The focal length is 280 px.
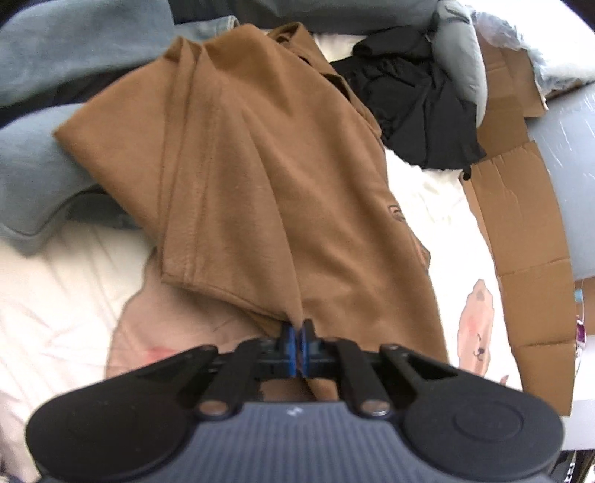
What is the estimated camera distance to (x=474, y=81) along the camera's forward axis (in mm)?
311

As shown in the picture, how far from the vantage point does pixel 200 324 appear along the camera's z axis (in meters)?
0.202

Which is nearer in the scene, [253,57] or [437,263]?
[253,57]

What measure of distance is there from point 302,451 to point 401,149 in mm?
388

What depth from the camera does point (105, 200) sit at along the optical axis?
0.182 meters

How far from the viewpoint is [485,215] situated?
579 millimetres

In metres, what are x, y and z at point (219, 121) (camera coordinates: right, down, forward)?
(-0.043, -0.081, 0.140)

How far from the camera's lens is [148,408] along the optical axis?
0.183ft

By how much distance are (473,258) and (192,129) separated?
507mm

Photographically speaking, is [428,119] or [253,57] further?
[428,119]

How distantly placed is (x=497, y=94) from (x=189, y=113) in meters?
0.683

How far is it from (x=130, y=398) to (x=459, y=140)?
19.12 inches

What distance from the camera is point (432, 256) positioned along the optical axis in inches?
14.87

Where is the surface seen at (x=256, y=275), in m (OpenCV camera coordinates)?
(-0.020, 0.006, 0.143)

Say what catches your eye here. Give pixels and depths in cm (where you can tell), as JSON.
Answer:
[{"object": "brown shirt", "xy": [268, 178]}, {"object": "cream bear-print bed cover", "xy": [60, 290], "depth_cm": 15.1}, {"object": "black garment", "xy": [420, 111], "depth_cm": 33.1}, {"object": "grey bolster", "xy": [461, 51]}]

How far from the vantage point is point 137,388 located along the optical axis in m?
0.063

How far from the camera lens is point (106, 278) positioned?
17.6 cm

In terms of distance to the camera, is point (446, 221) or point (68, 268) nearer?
point (68, 268)
